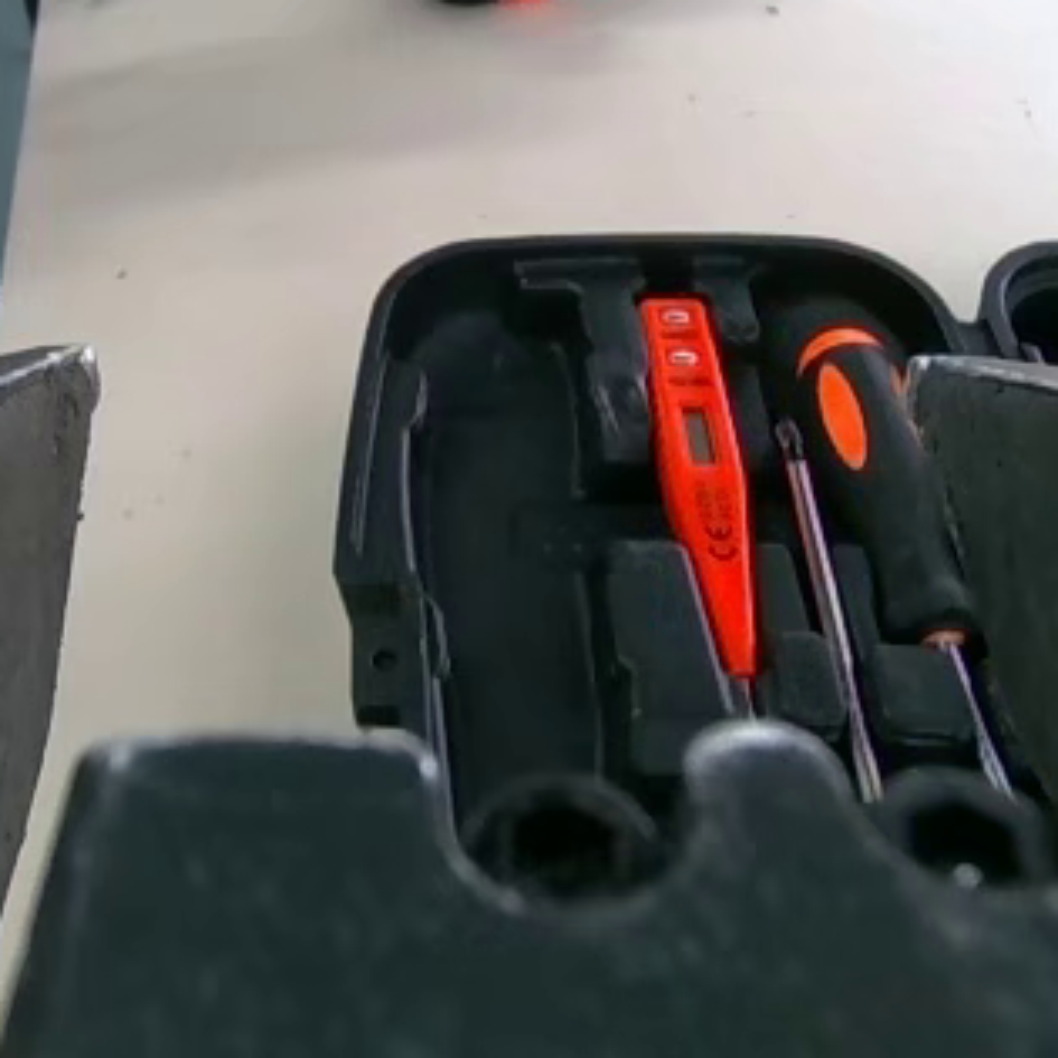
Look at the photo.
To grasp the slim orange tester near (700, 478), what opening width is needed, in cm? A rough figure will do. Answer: around 2 centimetres
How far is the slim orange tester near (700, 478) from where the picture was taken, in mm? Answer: around 281 millimetres
